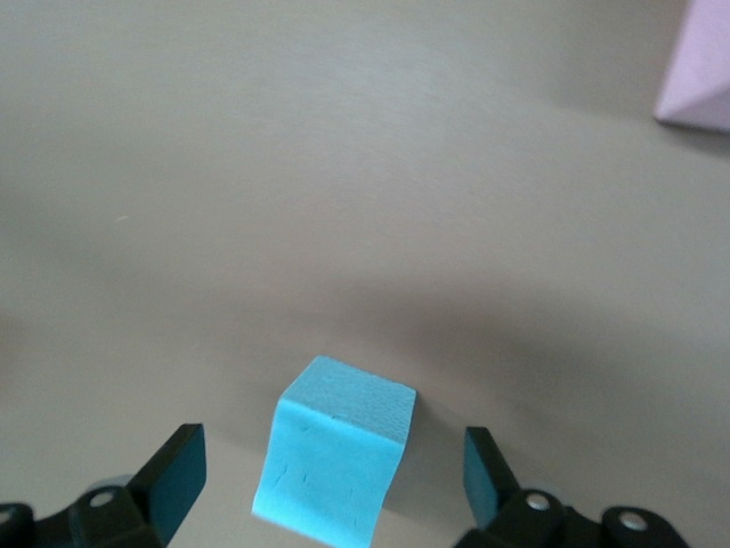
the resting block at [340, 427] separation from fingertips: 3.5 centimeters
